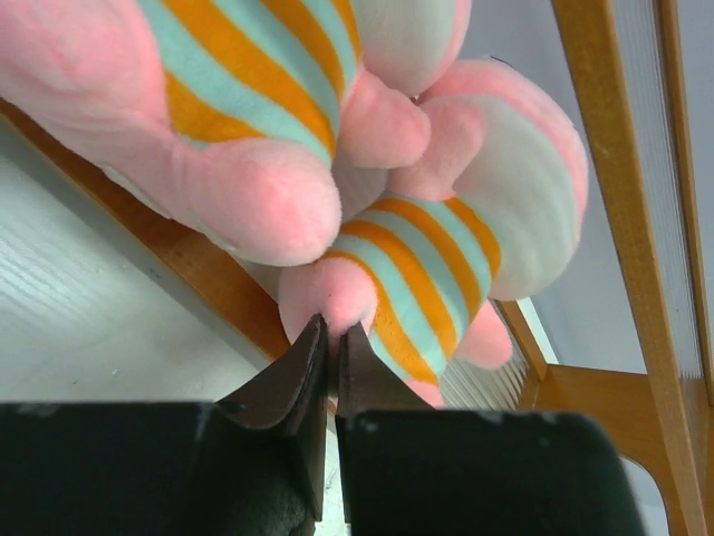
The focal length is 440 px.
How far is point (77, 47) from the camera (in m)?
0.08
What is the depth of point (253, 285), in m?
0.18
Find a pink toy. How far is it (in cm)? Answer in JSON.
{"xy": [212, 106], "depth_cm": 10.5}
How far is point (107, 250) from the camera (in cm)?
16.3
